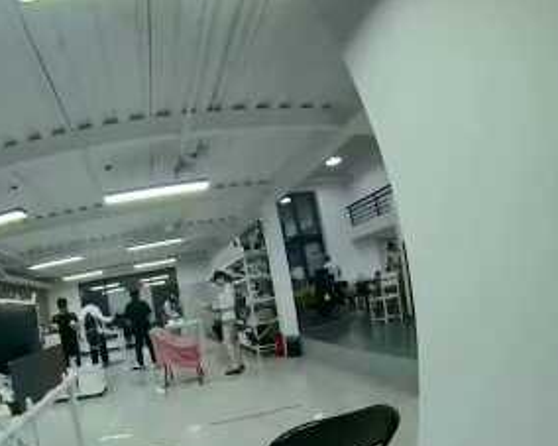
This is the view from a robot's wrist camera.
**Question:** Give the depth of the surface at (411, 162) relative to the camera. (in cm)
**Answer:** 156.9 centimetres

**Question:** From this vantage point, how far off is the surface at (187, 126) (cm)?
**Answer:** 260.0 centimetres

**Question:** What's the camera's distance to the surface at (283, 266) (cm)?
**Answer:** 521.6 centimetres

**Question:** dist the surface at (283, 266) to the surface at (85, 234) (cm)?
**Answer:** 339.8 centimetres

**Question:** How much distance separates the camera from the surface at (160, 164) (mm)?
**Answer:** 3484 millimetres

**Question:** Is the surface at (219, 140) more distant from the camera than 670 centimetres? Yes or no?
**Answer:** no

